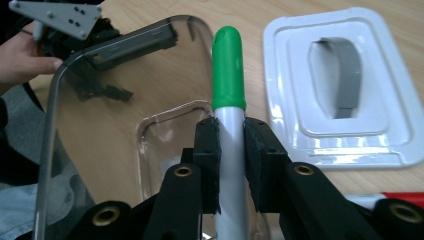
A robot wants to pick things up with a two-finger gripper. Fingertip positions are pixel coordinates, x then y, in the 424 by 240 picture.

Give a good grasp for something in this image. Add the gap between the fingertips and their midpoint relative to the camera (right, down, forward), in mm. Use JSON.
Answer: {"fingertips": [[313, 73], [369, 68]], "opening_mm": 65, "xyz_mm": [164, -62, 274]}

